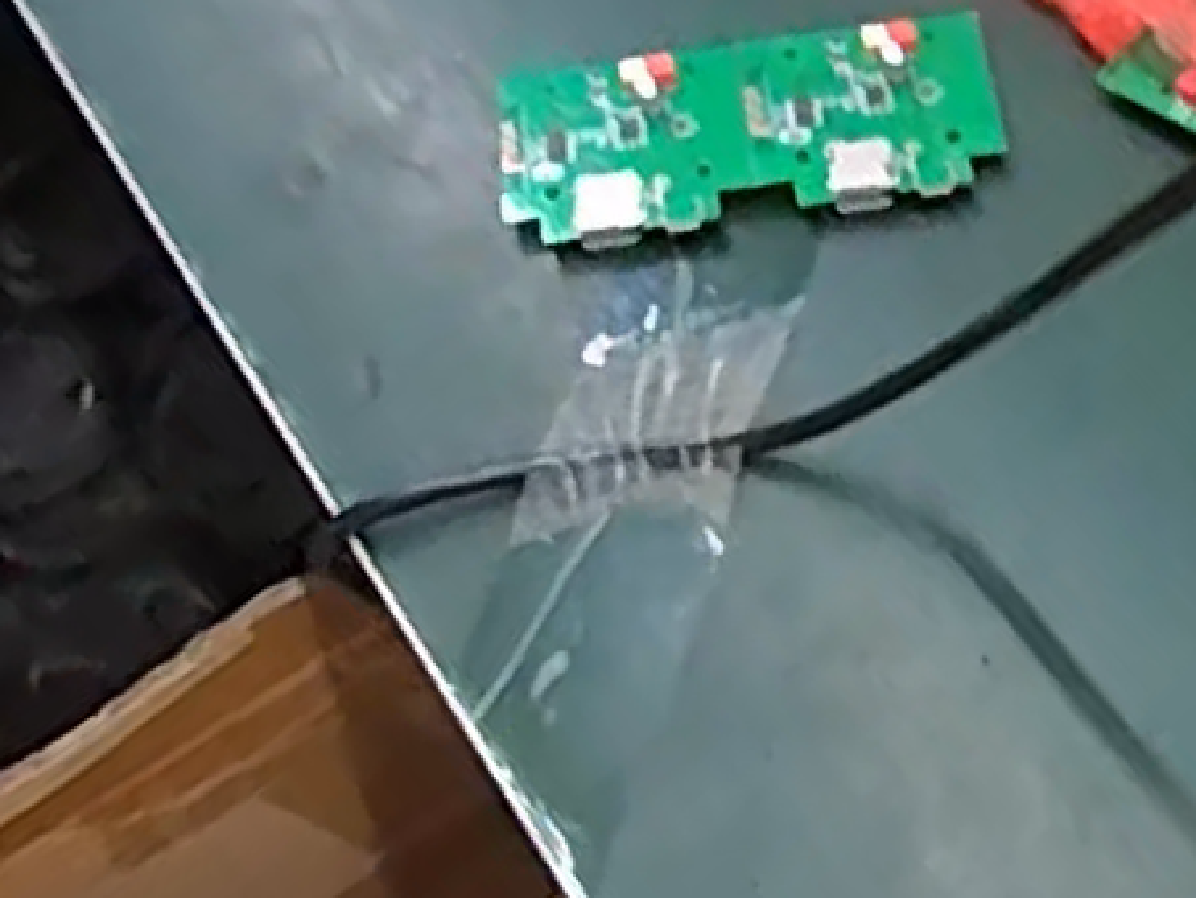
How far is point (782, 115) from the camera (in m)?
0.433
